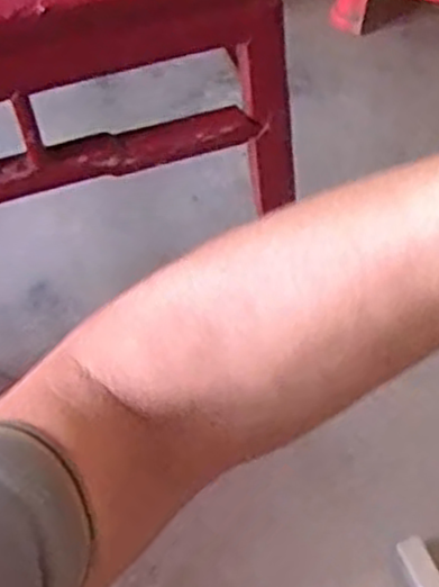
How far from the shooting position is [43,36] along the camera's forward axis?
0.780 metres

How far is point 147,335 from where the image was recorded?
30.2cm

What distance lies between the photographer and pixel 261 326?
0.952ft

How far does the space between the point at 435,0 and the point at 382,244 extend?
1.412 m

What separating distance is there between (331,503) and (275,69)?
47.3cm

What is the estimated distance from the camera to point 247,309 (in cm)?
29.0

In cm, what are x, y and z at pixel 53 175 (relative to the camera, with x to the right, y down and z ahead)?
(-17.0, -12.3, 89.9)

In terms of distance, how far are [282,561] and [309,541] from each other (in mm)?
35

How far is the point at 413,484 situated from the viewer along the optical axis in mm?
975

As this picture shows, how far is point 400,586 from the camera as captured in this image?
0.942m

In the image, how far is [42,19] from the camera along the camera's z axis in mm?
761

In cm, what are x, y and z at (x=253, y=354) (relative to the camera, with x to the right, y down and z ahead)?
(1.2, 2.0, 29.3)

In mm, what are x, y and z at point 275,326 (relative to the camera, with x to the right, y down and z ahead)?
(19, 10, 289)

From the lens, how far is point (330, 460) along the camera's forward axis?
0.980 m

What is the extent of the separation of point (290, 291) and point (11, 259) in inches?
41.89

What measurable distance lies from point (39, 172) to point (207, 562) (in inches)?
17.37

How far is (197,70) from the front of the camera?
5.023 feet
